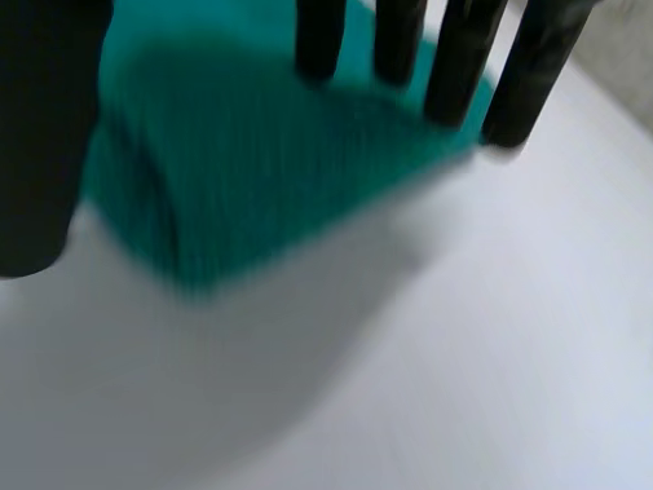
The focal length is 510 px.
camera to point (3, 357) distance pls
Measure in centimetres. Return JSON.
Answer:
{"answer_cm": 10.3}
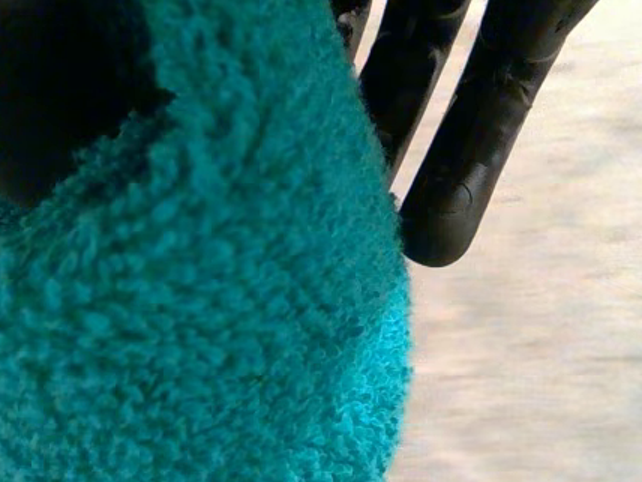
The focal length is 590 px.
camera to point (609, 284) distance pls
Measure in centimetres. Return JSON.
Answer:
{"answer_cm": 48.9}
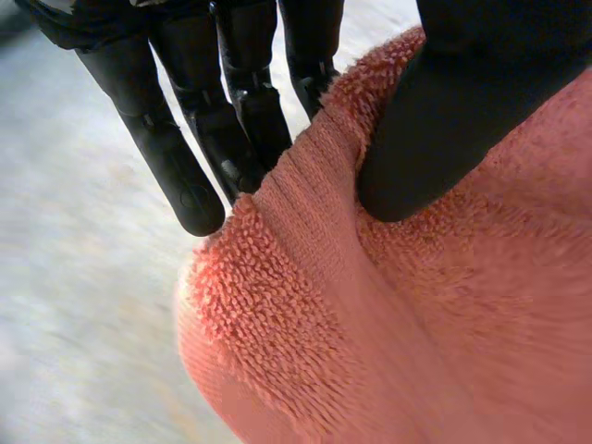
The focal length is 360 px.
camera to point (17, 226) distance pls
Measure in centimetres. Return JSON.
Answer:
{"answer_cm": 67.9}
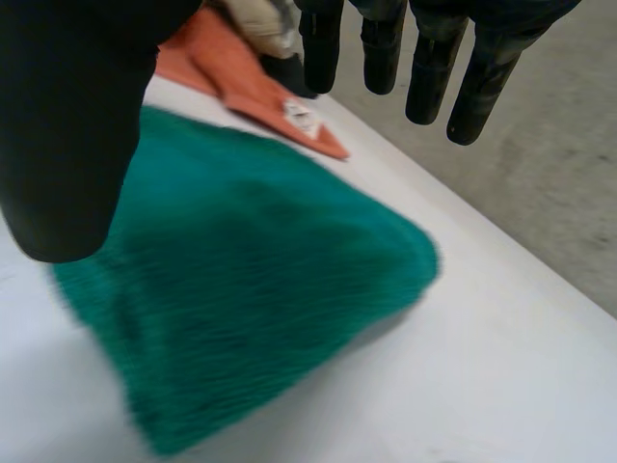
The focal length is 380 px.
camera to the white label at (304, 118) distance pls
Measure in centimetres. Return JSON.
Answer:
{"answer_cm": 44.8}
